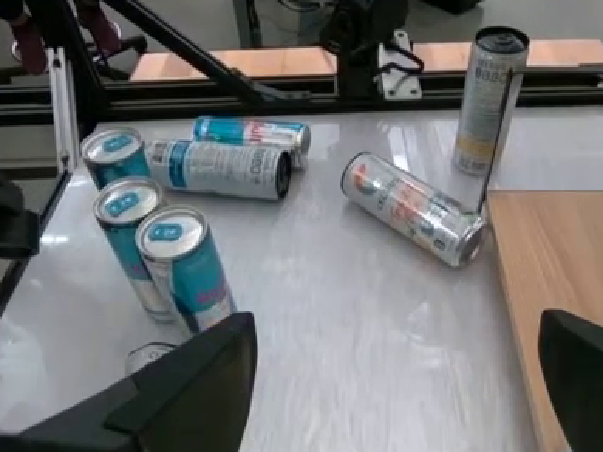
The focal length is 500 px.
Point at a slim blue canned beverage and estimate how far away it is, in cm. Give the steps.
Position in the image: (175, 242)
Endpoints: (156, 283), (217, 252)
Size in the image = √((217 − 156)² + (283 − 252)²) = 68 px
Physical size ≈ 4.9 cm
Depth = focal length × physical size ÷ size in the image = 500 × 4.9 ÷ 68 = 36.0 cm
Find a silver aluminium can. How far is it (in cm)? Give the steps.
Position in the image: (234, 171)
Endpoints: (217, 194), (220, 145)
Size in the image = √((220 − 217)² + (194 − 145)²) = 49 px
Physical size ≈ 5.3 cm
Depth = focal length × physical size ÷ size in the image = 500 × 5.3 ÷ 49 = 54.1 cm
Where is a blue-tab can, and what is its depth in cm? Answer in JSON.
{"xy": [130, 197], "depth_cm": 38.7}
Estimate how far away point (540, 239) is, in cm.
47.0
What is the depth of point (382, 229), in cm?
54.5
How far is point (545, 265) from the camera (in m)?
0.45
